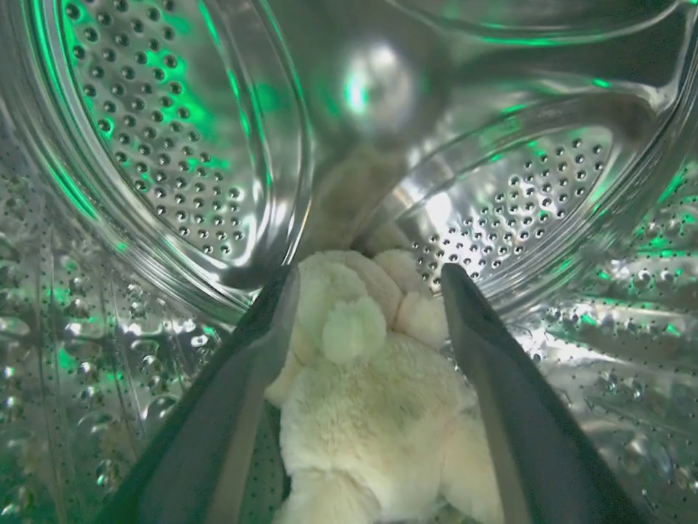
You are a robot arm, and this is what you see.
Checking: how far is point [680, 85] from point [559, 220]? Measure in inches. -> Roughly 5.6 in in a straight line.
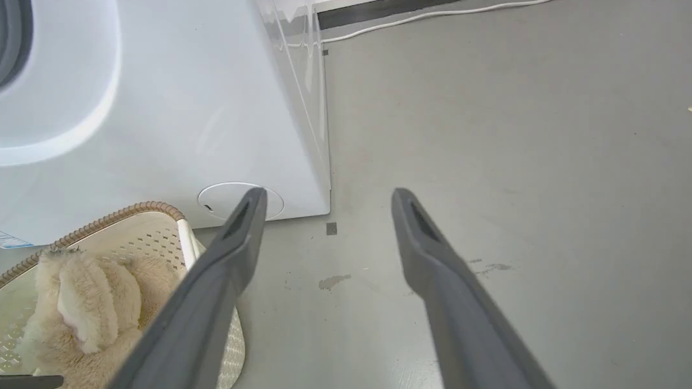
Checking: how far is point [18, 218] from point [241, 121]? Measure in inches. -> Roughly 16.6 in in a straight line.
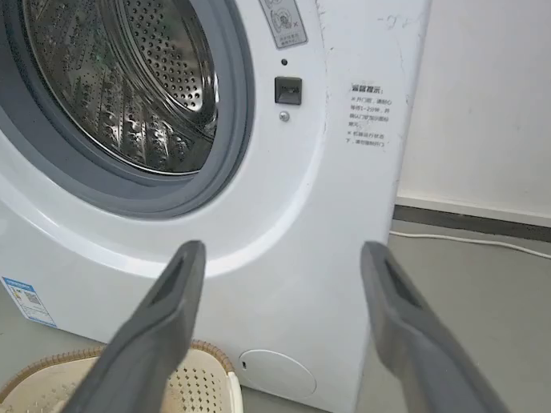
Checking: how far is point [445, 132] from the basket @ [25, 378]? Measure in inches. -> Roughly 32.7 in in a straight line.
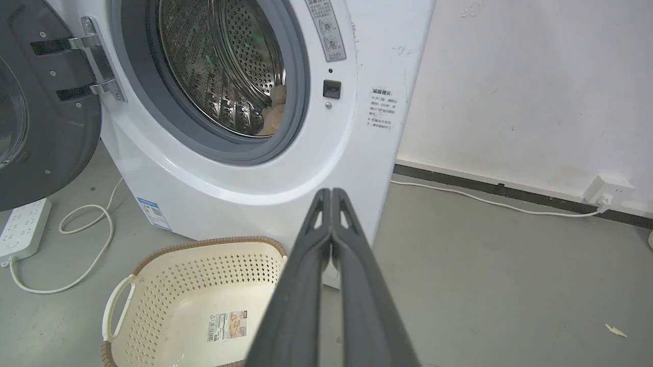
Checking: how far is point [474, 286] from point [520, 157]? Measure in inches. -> Roughly 17.7 in in a straight line.
